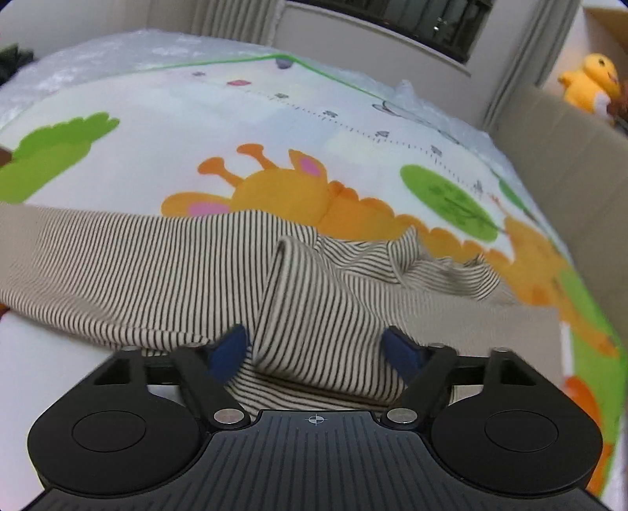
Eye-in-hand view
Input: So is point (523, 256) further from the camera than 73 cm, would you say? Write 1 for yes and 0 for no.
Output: 0
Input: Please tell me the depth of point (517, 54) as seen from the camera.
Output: around 116.0 cm
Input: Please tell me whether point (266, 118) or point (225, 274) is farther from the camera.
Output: point (266, 118)
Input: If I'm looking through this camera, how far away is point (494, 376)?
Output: around 7.1 cm
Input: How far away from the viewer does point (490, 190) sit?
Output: around 47.5 cm
